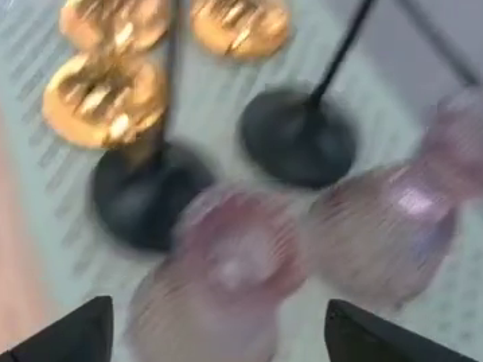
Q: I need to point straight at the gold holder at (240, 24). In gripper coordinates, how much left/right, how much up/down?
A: 0.026m right and 0.086m up.
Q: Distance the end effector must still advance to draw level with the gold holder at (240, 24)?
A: Approx. 0.203m.
